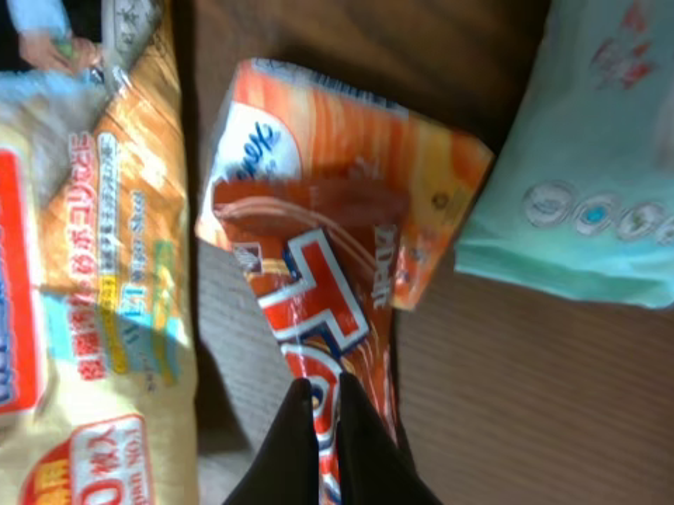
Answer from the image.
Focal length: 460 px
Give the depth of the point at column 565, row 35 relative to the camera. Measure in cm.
12.7 cm

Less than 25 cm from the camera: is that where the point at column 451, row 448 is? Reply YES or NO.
YES

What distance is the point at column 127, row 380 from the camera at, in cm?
14.1 cm

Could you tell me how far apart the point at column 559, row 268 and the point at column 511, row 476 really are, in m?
0.092 m

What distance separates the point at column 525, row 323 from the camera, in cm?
17.0 cm

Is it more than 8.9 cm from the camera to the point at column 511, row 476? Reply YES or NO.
YES

